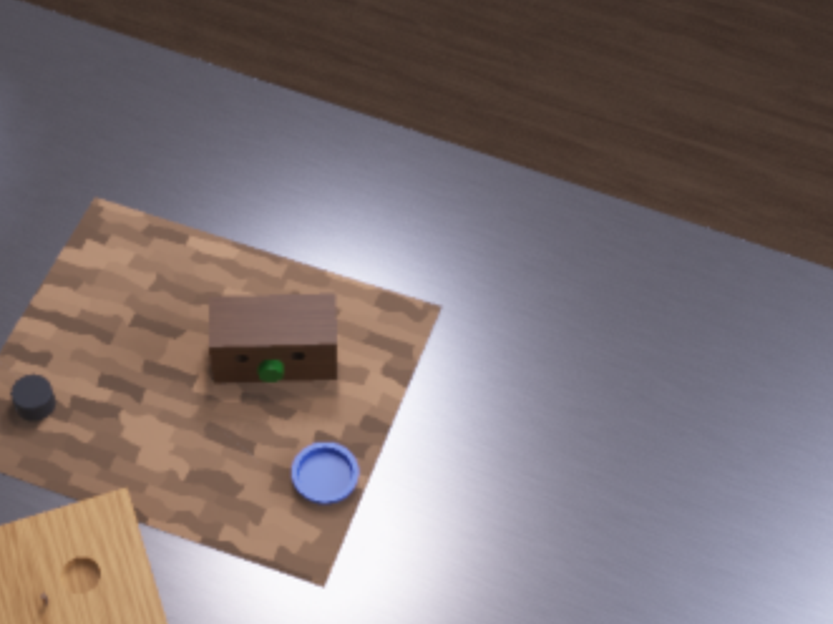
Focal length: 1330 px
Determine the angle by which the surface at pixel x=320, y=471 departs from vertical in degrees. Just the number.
89
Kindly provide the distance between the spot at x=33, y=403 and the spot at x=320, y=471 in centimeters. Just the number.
24
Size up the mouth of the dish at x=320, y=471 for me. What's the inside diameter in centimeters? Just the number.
4
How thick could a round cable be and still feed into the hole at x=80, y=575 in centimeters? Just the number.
3
